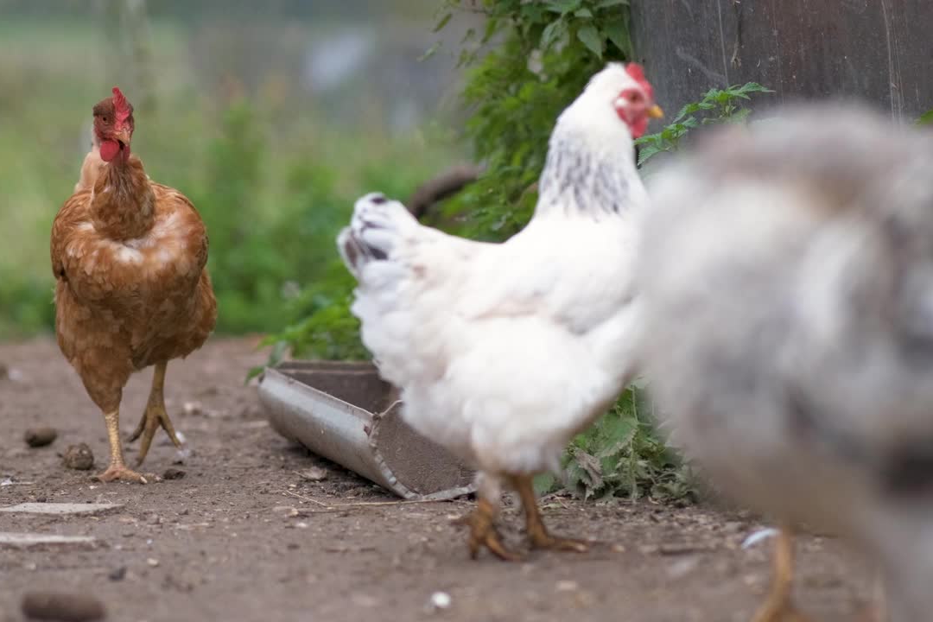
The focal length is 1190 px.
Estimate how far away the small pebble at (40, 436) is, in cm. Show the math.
Opposite edges: (23, 439), (58, 436)
Physical size ≈ 18.1 cm
Size in pixels = sqrt((58 - 23)^2 + (439 - 436)^2) = 35 px
Depth = focal length * physical size / size in pixels = 1190 * 18.1 / 35 = 615.4 cm
